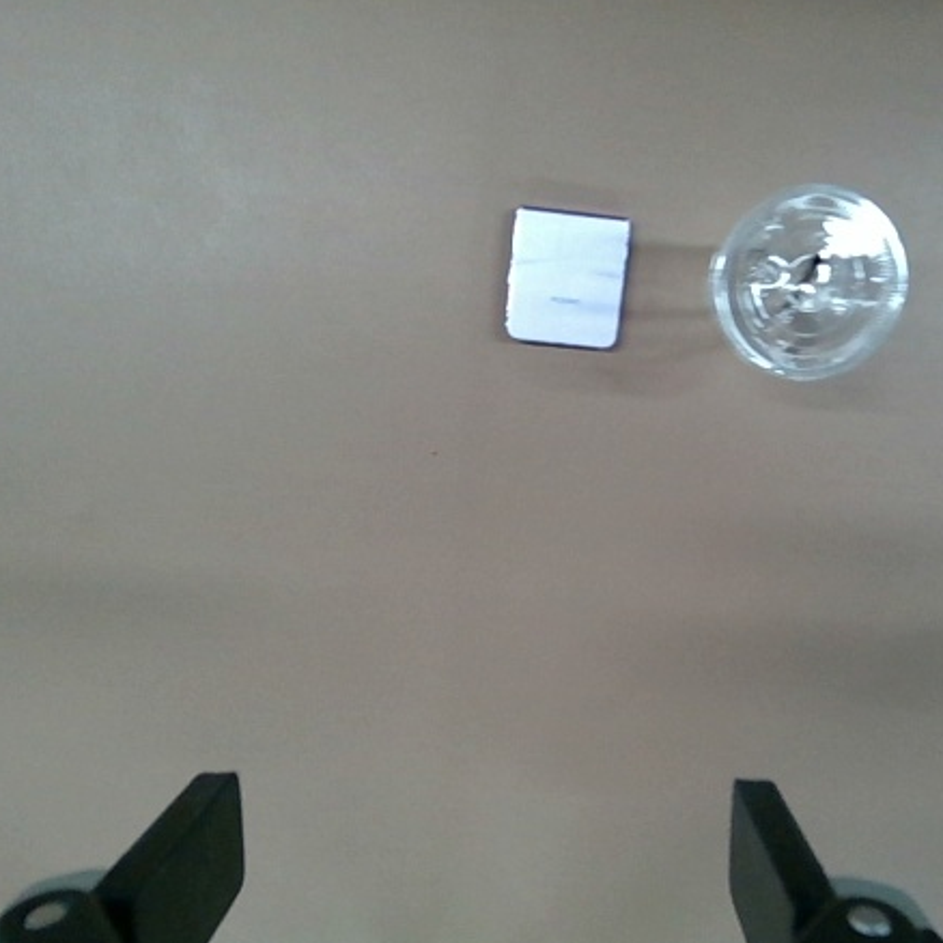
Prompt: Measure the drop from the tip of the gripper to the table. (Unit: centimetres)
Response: 43.7 cm

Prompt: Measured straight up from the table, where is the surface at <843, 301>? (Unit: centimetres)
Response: 14.0 cm

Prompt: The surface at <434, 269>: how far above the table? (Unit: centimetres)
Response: 0.0 cm

